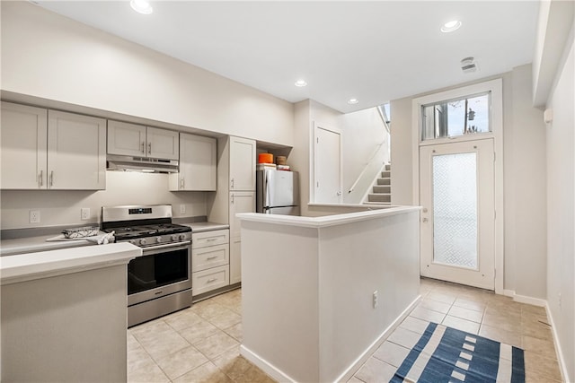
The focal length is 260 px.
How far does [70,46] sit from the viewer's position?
2.32 meters

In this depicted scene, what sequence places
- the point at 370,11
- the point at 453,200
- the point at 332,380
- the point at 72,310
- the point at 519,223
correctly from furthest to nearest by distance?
the point at 453,200, the point at 519,223, the point at 370,11, the point at 332,380, the point at 72,310

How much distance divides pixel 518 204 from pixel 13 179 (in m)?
5.32

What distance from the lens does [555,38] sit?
1746mm

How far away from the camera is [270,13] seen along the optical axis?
7.61ft

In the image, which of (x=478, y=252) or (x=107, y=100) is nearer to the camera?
(x=107, y=100)

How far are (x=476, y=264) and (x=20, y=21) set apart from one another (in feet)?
18.1

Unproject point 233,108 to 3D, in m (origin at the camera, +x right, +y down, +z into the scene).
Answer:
(-0.76, -1.16, 3.61)

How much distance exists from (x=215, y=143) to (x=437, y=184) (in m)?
3.36

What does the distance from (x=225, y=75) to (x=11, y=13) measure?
78.3 inches

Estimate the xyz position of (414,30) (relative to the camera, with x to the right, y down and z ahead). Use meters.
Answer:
(1.24, -1.58, 2.52)

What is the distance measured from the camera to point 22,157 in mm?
2258

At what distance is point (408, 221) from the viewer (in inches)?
110

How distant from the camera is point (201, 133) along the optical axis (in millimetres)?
3457

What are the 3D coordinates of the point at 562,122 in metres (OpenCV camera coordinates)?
(2.06, -0.52, 1.93)

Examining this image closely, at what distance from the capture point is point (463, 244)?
3.67 metres

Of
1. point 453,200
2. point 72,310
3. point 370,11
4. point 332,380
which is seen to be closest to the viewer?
point 72,310

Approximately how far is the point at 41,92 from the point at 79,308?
2152 mm

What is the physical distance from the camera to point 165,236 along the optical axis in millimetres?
2873

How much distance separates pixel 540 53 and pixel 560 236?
1.47m

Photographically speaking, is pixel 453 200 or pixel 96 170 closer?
pixel 96 170

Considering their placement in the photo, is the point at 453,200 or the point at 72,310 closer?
the point at 72,310

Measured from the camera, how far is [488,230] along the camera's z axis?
136 inches
